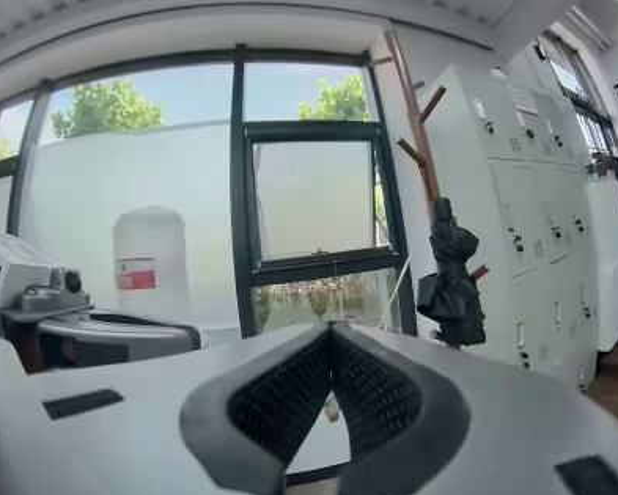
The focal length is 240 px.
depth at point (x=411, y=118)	459 mm
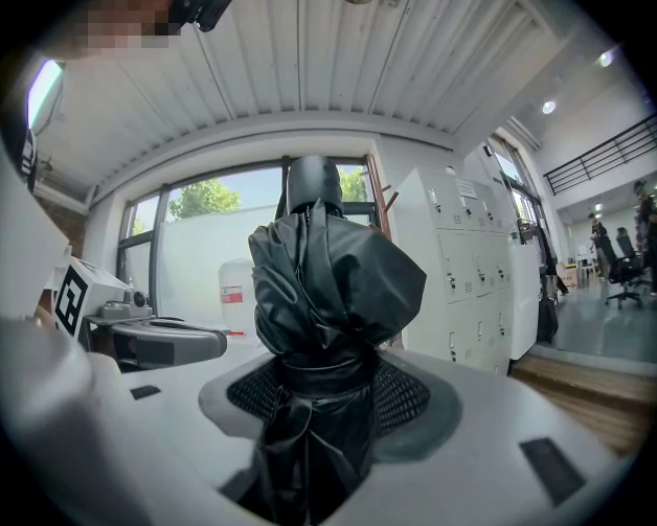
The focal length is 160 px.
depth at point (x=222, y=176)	1505 mm
